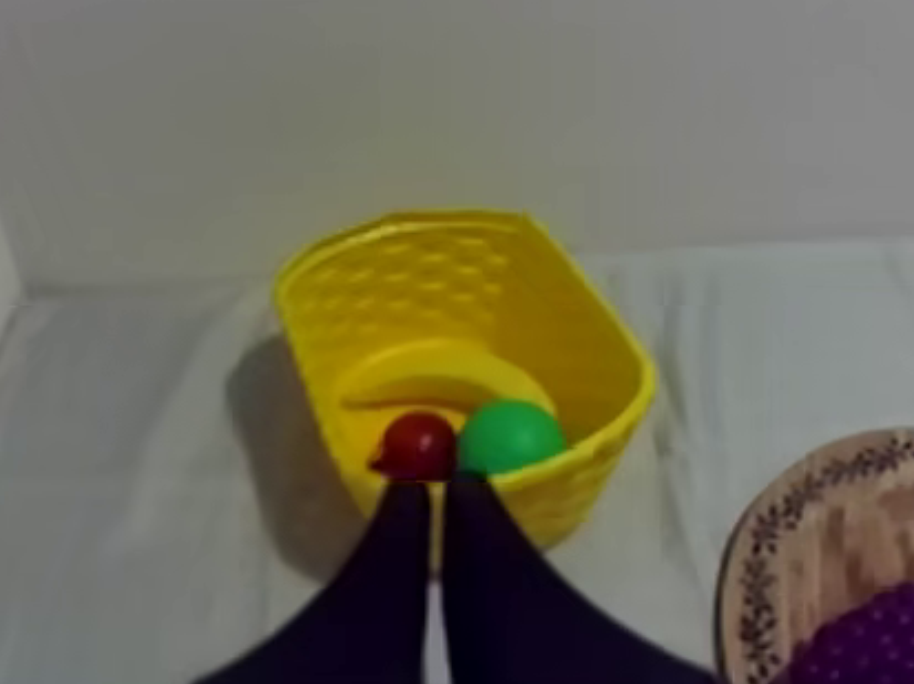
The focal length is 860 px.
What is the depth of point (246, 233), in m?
0.709
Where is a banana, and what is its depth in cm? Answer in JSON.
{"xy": [437, 368], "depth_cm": 61.4}
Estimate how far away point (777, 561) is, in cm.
47.3
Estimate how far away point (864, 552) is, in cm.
47.0
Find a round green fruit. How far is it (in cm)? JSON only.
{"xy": [512, 437], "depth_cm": 47.9}
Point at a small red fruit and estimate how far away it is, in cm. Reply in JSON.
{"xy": [417, 446], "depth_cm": 52.3}
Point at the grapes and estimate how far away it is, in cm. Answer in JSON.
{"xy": [886, 645], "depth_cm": 40.2}
